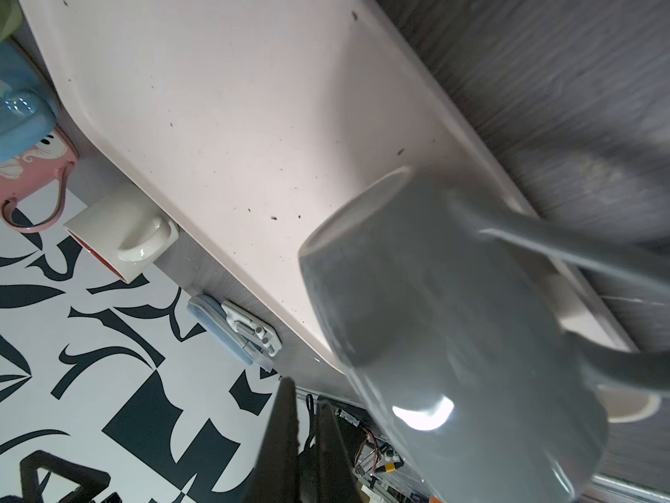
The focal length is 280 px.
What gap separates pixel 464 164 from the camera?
0.11 meters

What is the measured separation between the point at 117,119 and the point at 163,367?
57.8cm

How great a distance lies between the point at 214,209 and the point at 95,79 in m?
0.12

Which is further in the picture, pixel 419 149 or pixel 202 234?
pixel 202 234

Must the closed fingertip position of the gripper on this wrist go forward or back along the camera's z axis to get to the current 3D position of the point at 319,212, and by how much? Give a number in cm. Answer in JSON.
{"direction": "forward", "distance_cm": 7.6}

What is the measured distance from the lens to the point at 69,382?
0.54m

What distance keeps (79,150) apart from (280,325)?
34.0 centimetres

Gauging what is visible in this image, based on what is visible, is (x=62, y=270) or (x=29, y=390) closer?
(x=29, y=390)

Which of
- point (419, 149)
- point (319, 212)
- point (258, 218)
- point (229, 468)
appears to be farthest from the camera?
point (229, 468)

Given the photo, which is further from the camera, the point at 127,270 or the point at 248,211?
the point at 127,270

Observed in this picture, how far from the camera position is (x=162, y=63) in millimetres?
155

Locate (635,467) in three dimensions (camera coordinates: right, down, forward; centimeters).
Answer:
(18.2, 12.3, 17.9)

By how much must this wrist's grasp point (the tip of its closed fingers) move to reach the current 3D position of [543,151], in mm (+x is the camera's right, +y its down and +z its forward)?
(72, -81, 0)

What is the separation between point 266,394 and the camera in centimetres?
73.1

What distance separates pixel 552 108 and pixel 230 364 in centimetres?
76.9

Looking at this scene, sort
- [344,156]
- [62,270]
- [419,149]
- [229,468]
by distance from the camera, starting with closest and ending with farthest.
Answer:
1. [419,149]
2. [344,156]
3. [62,270]
4. [229,468]

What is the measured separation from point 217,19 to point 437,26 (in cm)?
9.2

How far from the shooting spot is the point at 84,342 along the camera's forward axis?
0.57 m

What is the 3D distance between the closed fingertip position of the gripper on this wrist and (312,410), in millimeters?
562

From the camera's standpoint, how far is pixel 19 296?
537mm

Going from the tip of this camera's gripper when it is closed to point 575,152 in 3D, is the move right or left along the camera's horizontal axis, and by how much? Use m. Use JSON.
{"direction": "right", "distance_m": 0.079}

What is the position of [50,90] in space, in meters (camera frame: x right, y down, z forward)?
(-0.280, -0.149, 0.264)

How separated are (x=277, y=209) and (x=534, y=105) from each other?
145mm

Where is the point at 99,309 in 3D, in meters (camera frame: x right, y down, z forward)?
(-0.525, 0.122, 0.599)

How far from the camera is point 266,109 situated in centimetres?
13.8

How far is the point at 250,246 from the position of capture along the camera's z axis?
0.26 meters

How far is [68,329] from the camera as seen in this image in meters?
0.56
